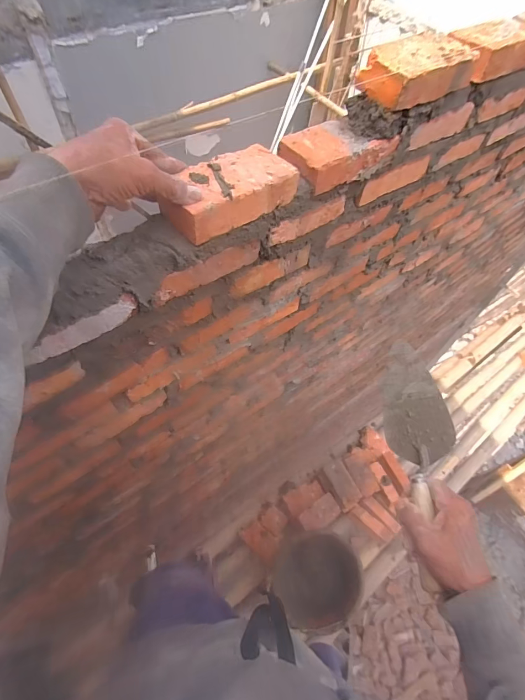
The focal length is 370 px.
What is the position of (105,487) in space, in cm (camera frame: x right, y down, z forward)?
(-30.3, 26.5, 71.3)

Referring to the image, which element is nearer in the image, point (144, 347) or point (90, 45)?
point (144, 347)

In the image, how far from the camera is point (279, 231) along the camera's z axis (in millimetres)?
481

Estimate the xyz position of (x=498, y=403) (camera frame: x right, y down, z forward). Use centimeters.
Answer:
(99.3, 22.7, 155.7)

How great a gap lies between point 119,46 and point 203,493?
2.574 metres

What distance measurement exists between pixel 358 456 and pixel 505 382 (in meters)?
0.771

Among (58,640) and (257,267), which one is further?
(58,640)

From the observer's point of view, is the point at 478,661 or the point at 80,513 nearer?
the point at 478,661

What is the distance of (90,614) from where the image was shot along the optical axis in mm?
1139

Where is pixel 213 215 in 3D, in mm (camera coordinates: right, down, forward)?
(-52, -141, 390)

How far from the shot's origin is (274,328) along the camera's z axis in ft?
2.202

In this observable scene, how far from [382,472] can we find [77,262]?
1223 mm

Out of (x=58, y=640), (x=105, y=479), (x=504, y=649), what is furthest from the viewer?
(x=58, y=640)

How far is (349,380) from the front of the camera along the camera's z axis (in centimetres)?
135.4

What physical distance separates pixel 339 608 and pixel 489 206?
1295mm

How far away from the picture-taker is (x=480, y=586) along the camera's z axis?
1.244 feet

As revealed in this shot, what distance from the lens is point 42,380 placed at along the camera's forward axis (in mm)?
412

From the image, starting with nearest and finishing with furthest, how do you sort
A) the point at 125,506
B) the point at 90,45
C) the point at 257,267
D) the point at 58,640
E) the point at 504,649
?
the point at 504,649 < the point at 257,267 < the point at 125,506 < the point at 58,640 < the point at 90,45

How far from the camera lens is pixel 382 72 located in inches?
17.35

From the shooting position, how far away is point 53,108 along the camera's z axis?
2201 mm

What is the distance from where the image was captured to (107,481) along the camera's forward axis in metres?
0.698

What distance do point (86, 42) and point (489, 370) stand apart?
2753 millimetres

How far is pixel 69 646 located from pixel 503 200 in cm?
173.3
